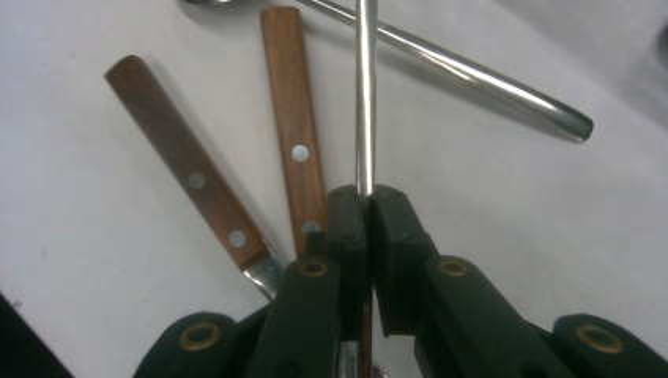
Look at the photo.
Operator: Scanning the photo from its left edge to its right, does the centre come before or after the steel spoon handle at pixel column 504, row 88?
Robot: before
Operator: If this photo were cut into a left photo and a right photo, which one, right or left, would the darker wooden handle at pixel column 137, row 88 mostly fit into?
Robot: left
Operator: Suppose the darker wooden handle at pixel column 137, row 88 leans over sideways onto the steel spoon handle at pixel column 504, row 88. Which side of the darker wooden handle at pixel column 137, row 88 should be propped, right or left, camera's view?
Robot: right
